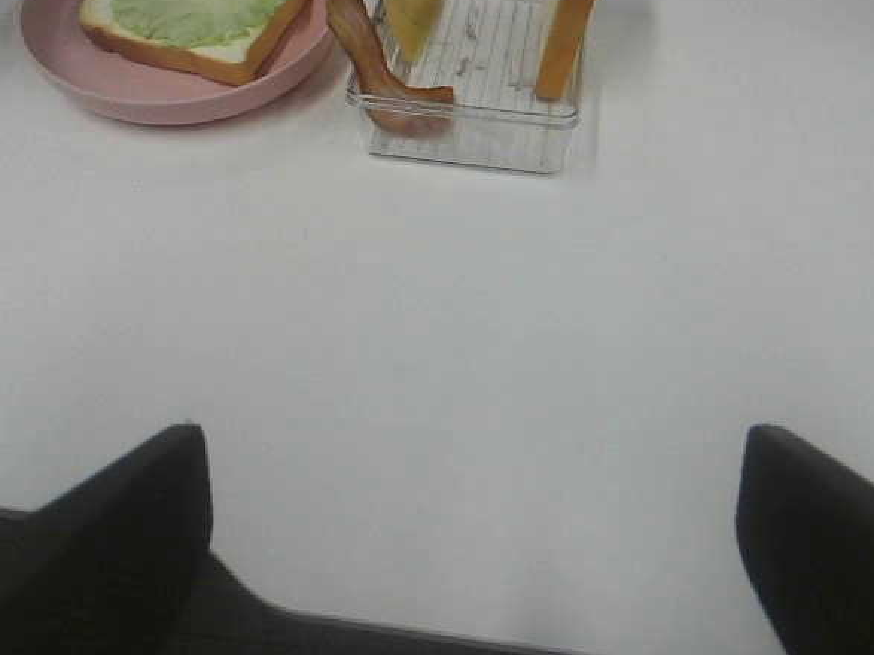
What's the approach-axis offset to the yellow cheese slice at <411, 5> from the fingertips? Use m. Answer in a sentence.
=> For the fingertips to be even with the yellow cheese slice at <411, 5>, the arm must advance 0.427 metres.
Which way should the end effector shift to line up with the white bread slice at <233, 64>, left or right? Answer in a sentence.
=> Relative to the end effector, the white bread slice at <233, 64> falls on the left.
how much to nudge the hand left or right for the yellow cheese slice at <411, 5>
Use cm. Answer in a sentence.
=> Laterally, the yellow cheese slice at <411, 5> lies away from the gripper tips by 3.4 centimetres left.
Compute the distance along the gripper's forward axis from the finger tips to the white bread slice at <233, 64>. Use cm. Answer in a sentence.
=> Depth-wise, along the approach, the white bread slice at <233, 64> lies in front of the fingers by 37.6 centimetres.
